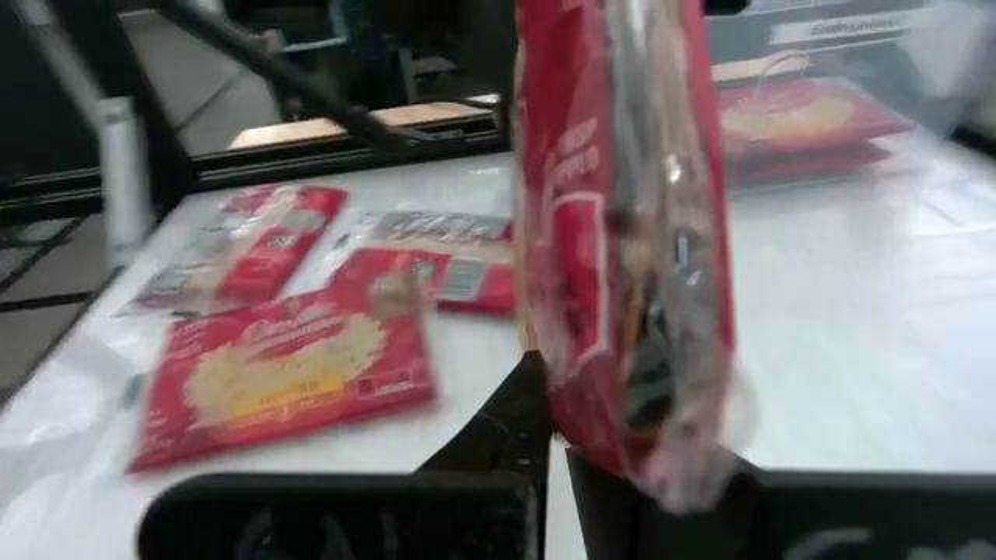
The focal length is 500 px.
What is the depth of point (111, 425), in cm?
27.3
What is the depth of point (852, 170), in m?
0.392
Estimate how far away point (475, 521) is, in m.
0.035
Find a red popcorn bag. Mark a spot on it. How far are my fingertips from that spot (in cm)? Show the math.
Where the fingertips would meet: pixel (549, 367), depth ≈ 10.9 cm
Red popcorn bag: pixel (282, 367), depth ≈ 27.8 cm
Ahead = object depth − fingertip depth = 27.8 − 10.9 = 16.9 cm
Right of the fingertips ≈ -13.2 cm
Down from the fingertips ≈ 3.0 cm
Total distance = √(ahead² + right² + down²) = √(16.9² + (-13.2)² + 3.0²) = 21.7 cm
